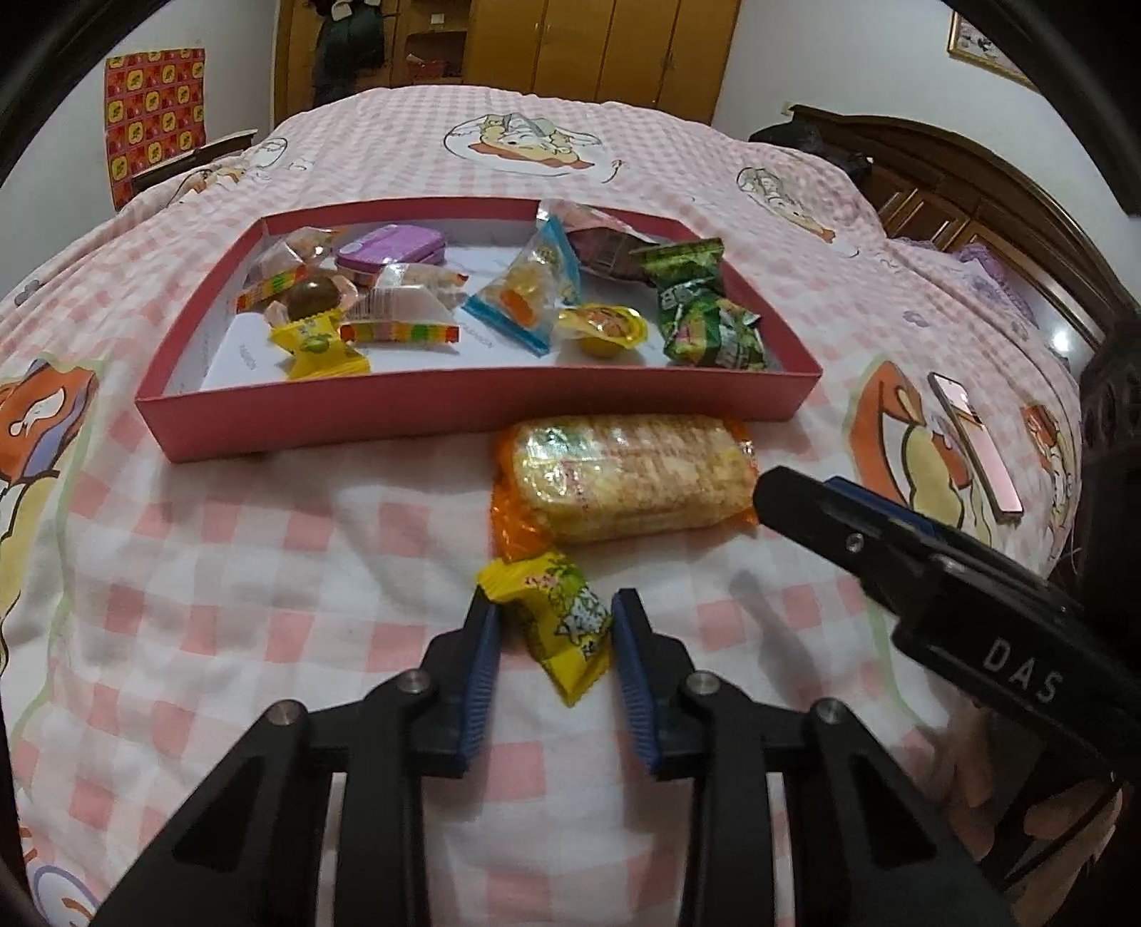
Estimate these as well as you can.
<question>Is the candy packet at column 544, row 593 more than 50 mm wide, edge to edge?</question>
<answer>No.</answer>
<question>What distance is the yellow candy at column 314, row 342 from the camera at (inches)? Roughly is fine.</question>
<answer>5 in.</answer>
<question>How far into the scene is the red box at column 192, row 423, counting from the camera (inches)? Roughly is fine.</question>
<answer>4 in.</answer>
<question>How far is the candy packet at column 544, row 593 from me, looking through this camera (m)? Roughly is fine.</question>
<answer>0.11 m.</answer>
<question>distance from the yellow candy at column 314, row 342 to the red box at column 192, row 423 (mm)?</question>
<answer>55 mm.</answer>
